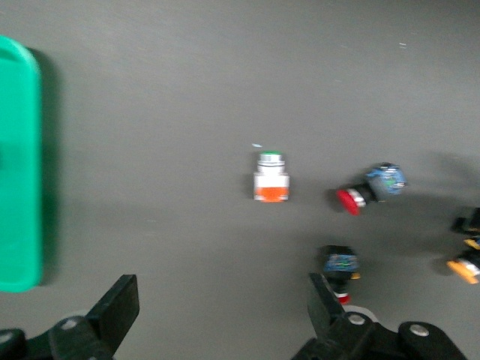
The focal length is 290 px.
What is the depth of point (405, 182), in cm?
36.4
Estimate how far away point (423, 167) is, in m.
0.386
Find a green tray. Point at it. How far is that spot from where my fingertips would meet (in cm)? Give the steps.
Where the fingertips would meet: pixel (224, 293), depth: about 16.4 cm
Green tray: pixel (20, 189), depth: about 39.4 cm
Forward = object depth - fingertip depth = 39.4 - 16.4 = 23.0 cm
Right of the fingertips: about -29.3 cm
Down from the fingertips: about -5.4 cm
Straight-line distance = sqrt(forward^2 + right^2 + down^2) = sqrt(23.0^2 + (-29.3)^2 + (-5.4)^2) = 37.6 cm
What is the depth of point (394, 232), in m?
0.410
